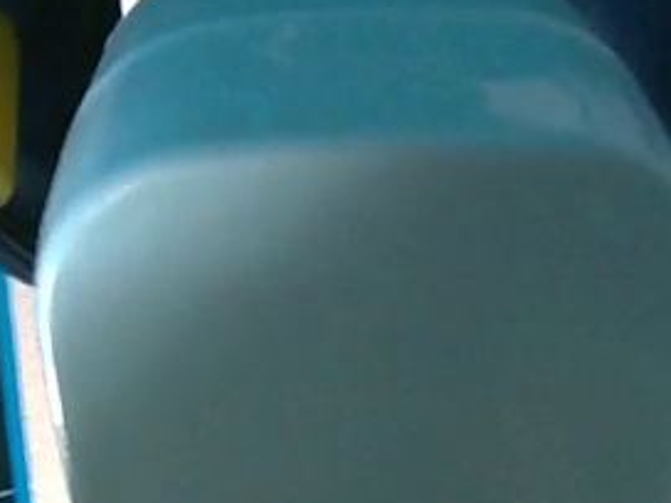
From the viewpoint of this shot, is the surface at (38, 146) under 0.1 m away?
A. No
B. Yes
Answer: A.
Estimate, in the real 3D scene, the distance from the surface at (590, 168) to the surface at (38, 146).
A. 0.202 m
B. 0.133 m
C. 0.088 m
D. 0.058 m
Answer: A.
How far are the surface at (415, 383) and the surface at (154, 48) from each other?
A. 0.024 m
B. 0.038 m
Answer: A.
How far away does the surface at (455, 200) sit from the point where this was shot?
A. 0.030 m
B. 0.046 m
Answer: B.
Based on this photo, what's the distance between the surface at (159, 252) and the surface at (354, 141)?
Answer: 0.011 m.
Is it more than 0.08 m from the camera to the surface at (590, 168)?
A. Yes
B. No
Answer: B.
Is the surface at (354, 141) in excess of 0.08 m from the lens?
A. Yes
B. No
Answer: B.
